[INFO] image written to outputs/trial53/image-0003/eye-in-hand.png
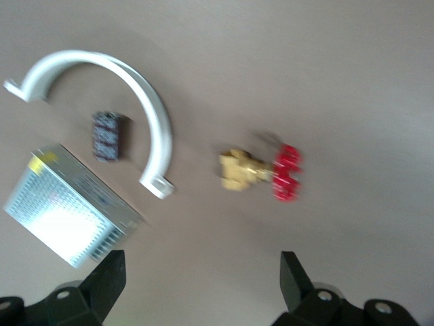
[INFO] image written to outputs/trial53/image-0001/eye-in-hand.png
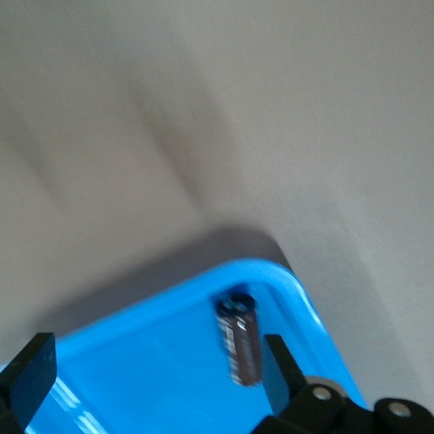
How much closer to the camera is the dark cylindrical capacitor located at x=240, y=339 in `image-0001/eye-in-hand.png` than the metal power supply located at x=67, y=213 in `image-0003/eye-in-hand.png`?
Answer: 2.2 inches.
